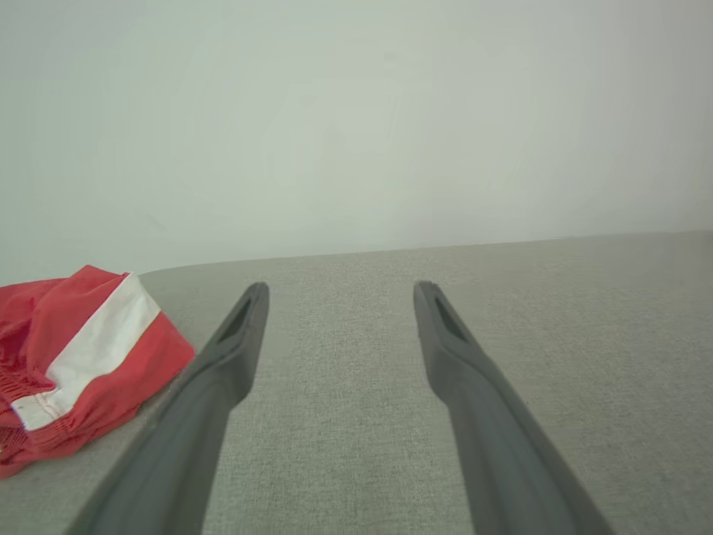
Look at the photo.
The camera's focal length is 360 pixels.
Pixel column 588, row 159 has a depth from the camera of 64 cm.
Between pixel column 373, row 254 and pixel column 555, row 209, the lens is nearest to pixel column 373, row 254.
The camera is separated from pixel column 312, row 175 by 61 cm.
